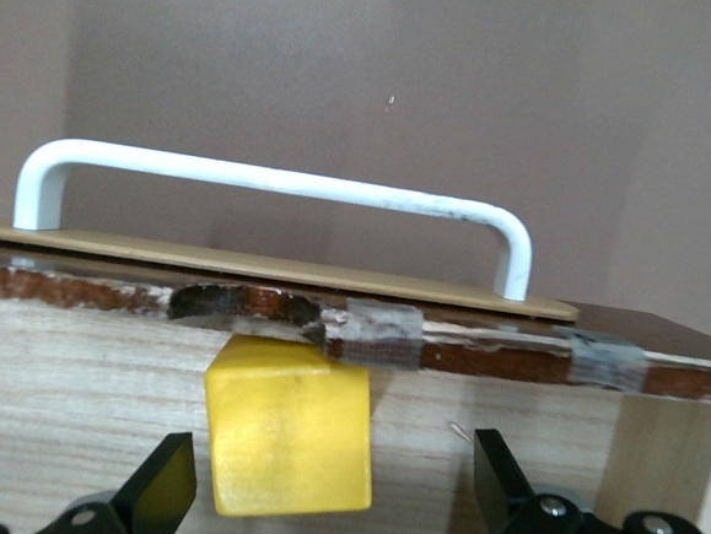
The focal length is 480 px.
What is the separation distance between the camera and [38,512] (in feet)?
0.654

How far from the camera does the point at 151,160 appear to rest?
0.474ft

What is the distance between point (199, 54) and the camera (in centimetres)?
27.4

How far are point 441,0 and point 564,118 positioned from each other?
10.3 cm

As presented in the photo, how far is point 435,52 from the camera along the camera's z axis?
10.99 inches

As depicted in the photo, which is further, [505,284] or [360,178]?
[360,178]

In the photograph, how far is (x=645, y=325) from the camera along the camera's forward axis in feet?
0.527

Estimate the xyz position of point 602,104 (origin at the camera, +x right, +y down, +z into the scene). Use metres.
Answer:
(0.153, -0.101, 0.289)

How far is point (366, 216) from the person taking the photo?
296 millimetres

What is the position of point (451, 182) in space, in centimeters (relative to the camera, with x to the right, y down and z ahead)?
(6.0, -5.3, 29.5)

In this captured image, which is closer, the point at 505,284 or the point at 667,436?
the point at 505,284

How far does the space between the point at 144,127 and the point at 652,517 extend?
0.295m

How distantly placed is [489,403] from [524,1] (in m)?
0.233

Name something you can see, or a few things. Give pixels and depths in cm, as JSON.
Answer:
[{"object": "block", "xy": [290, 426], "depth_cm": 13.5}, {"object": "handle", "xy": [278, 184], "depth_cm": 14.7}]

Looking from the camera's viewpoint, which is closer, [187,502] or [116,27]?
[187,502]

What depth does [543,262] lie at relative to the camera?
307 mm

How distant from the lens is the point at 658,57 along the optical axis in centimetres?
28.5

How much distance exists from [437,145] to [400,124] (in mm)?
26
